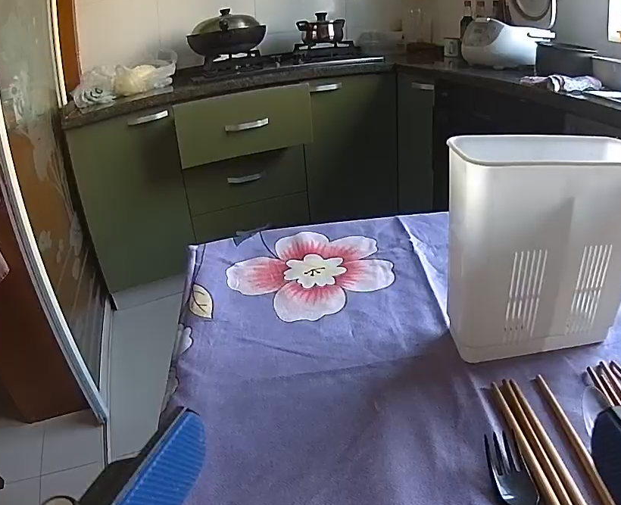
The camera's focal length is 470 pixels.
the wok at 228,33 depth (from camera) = 164.5 cm
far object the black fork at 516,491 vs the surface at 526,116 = the surface at 526,116
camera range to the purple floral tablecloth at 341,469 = 26.2 cm
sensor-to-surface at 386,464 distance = 25.9 cm
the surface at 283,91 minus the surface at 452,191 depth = 126.6 cm
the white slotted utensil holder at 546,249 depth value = 27.8 cm
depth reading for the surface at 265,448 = 28.4 cm
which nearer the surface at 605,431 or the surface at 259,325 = the surface at 605,431
